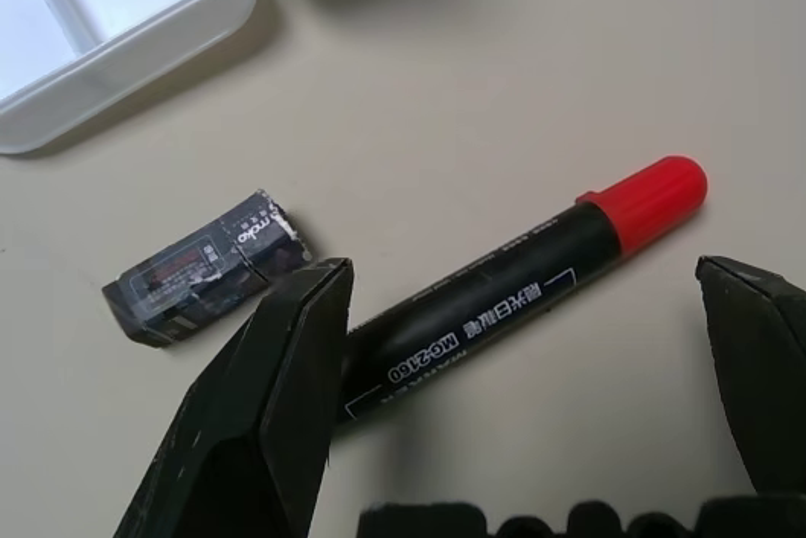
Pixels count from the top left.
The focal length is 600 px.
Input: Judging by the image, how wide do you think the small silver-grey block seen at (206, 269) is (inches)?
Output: 0.8 inches.
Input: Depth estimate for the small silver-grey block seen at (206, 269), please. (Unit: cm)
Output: 13.9 centimetres.
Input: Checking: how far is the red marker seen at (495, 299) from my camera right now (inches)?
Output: 5.6 inches.
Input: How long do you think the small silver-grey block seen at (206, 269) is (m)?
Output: 0.044 metres.
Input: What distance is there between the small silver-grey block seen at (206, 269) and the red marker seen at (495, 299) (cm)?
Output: 6.8 centimetres.
